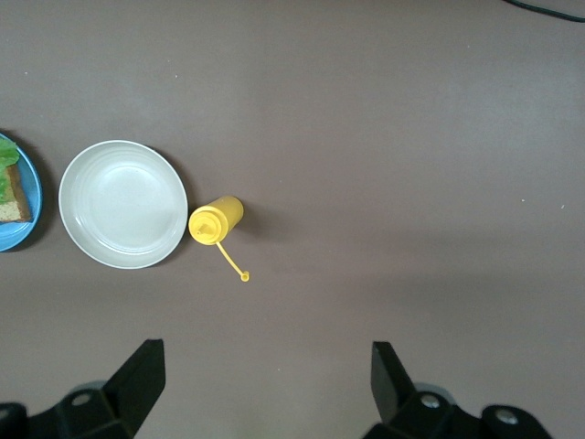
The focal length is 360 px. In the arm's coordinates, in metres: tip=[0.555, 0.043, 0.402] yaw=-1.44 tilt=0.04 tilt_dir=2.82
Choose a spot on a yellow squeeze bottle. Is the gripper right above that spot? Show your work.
Yellow squeeze bottle: pixel (214, 219)
Spot straight below the gripper: (289, 219)
Offset right in the picture: about -0.085 m
Offset up in the picture: about 0.022 m
Picture right, in the arm's axes = (cos(yaw), sin(yaw)) = (cos(-1.44), sin(-1.44)) = (0.130, -0.991)
Picture up, in the arm's axes = (-sin(yaw), cos(yaw)) = (0.991, 0.130)
Move = offset right * picture right + offset up * picture up = -0.085 * (0.130, -0.991) + 0.022 * (0.991, 0.130) = (0.011, 0.087) m
Goal = tip + move = (0.555, 0.043) + (0.011, 0.087) = (0.566, 0.130) m
Length of the move = sqrt(0.011^2 + 0.087^2) = 0.088 m
Lined up (within 0.02 m)? 0.088 >= 0.02, so no
